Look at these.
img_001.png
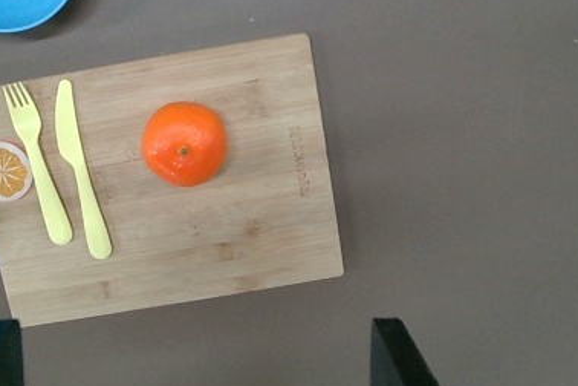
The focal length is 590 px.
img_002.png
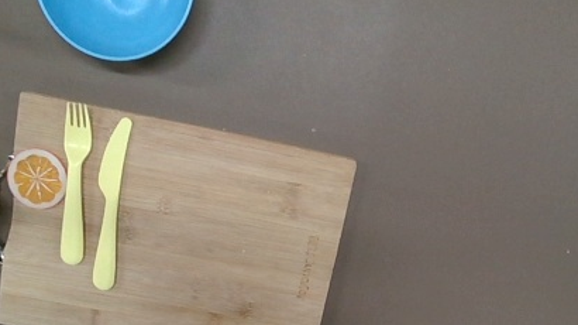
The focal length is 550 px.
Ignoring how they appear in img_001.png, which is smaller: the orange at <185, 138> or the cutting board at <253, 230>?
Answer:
The orange
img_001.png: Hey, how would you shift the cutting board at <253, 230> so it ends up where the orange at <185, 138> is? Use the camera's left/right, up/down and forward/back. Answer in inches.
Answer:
2.3 inches to the left, 3.6 inches up and 2.7 inches back
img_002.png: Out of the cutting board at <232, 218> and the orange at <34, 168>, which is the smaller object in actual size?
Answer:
The orange
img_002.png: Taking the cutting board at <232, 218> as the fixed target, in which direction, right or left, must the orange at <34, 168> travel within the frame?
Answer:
Right
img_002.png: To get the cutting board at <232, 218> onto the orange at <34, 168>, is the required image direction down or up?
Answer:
Up
